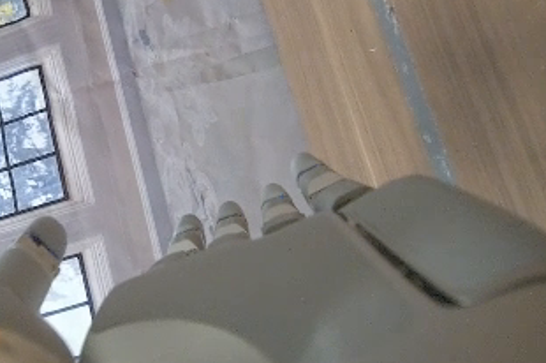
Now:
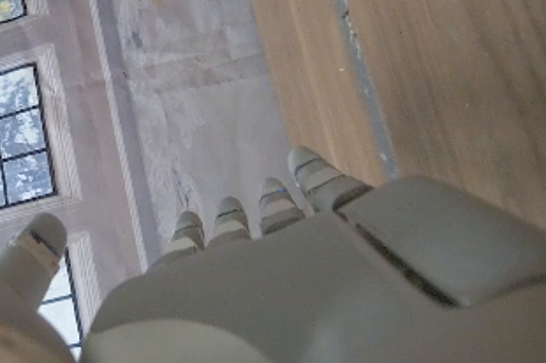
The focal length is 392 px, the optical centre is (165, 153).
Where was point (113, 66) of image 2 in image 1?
[121, 64]
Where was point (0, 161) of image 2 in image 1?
[9, 167]
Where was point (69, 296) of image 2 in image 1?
[85, 303]
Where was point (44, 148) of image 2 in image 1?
[54, 152]
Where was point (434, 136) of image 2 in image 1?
[495, 107]
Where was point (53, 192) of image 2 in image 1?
[64, 197]
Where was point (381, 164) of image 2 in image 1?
[423, 147]
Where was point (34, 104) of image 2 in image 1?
[41, 108]
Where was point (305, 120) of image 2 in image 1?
[326, 109]
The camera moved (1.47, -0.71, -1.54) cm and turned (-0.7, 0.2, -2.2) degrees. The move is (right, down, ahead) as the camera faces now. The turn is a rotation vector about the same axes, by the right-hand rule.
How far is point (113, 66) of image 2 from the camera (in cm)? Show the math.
Match in image 1: (121, 64)
Lens distortion: small, but non-square pixels can throw off triangulation
Depth by eye ≈ 52.7 cm
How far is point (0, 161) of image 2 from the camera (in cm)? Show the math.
Match in image 1: (9, 167)
Lens distortion: small
Without the rotation = (9, 167) rotated by (0.7, -0.2, 2.2) degrees = (7, 156)
Disparity in x = 7 − 0 = 7 px, too small to triangulate
Depth by eye ≈ 53.4 cm
